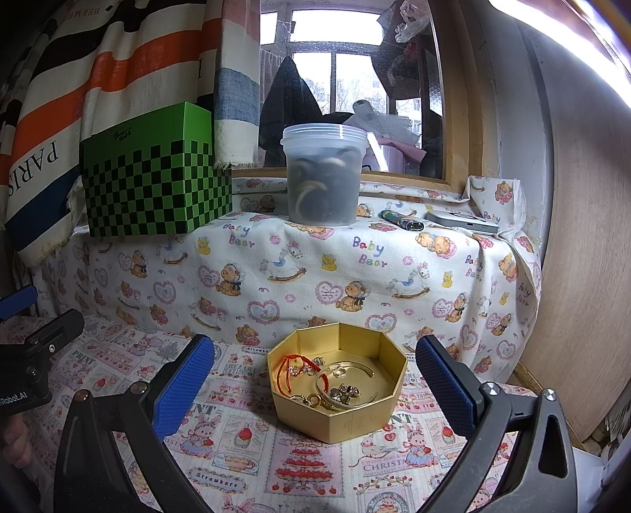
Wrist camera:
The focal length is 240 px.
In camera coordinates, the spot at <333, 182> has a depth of 22.7 cm.
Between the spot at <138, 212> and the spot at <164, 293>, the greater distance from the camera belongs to the spot at <164, 293>.
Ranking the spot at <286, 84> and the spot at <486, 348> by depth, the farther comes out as the spot at <286, 84>.
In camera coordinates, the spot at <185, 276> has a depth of 24.7 cm.
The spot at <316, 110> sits 57.6 cm from the camera.
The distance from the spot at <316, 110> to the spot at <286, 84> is 11.5 cm.
